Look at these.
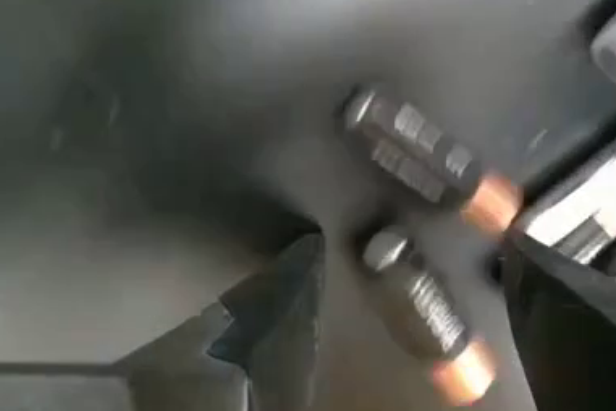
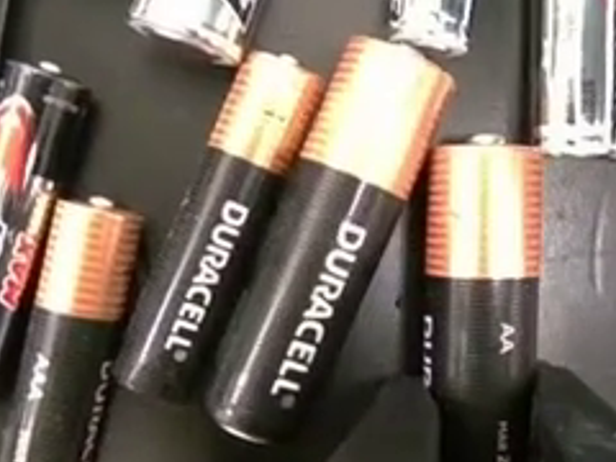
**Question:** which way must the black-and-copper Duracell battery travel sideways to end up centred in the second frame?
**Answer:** Right.

